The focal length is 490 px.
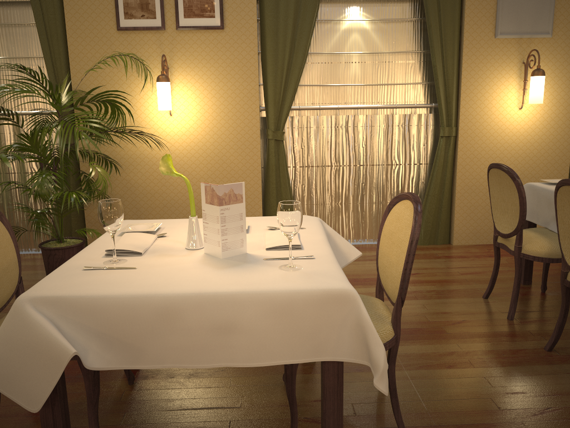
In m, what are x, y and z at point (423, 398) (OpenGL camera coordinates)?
(0.63, -0.84, -2.24)

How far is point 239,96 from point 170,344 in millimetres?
3265

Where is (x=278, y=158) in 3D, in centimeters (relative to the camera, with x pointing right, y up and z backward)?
(-6, 52, -460)

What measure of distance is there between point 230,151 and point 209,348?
318cm

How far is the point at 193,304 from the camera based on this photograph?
4.87 feet

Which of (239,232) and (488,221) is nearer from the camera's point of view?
(239,232)

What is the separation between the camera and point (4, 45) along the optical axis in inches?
177

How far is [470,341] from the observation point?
9.14 ft

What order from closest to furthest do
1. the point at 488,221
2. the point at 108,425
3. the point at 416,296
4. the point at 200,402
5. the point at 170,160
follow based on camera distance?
the point at 170,160 → the point at 108,425 → the point at 200,402 → the point at 416,296 → the point at 488,221

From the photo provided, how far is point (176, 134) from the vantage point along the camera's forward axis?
448 cm

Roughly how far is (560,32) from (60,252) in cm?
468

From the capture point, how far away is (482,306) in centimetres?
327

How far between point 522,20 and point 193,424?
428cm

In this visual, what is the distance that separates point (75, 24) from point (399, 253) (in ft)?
12.2

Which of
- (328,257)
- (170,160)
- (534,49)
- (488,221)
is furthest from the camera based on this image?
(488,221)

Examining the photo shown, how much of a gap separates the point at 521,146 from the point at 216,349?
13.4 feet

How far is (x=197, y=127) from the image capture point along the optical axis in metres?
4.47

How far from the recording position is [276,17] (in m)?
4.34

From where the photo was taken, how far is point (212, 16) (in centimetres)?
428

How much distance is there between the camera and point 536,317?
10.1ft

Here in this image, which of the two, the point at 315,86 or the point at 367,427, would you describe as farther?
the point at 315,86

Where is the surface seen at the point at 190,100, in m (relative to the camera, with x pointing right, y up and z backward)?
(-0.85, 1.02, -4.42)

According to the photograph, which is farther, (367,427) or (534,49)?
(534,49)
